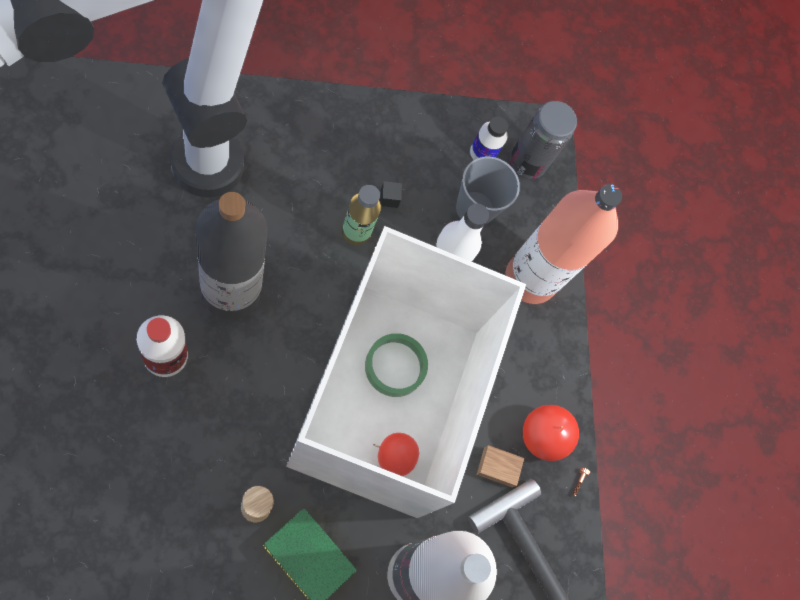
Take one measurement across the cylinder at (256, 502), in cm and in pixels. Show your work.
Physical span ≈ 4.5 cm
Opposite edges: (248, 520), (264, 488)
Span in pixels = √((264 - 248)² + (520 - 488)²) = 36 px
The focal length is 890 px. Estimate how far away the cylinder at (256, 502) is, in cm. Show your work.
Distance from the camera = focal length · physical span / span in pixels = 890 · 4.5 / 36 = 111.2 cm
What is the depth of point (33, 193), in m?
1.304
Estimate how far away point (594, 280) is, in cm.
229.4
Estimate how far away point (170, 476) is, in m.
1.214
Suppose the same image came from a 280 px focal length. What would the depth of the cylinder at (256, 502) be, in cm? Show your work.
Distance from the camera = focal length · physical span / span in pixels = 280 · 4.5 / 36 = 35.0 cm
